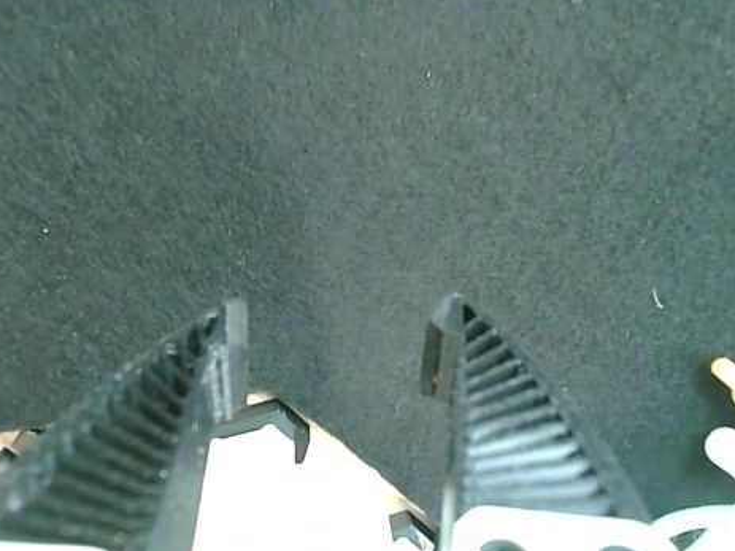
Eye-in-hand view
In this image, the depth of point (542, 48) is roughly 18.1 cm.
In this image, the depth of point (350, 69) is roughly 18.7 cm.
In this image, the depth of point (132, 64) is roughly 19.2 cm.
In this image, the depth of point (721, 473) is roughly 20.7 cm.
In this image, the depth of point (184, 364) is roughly 11.3 cm.
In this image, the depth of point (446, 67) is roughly 18.4 cm.
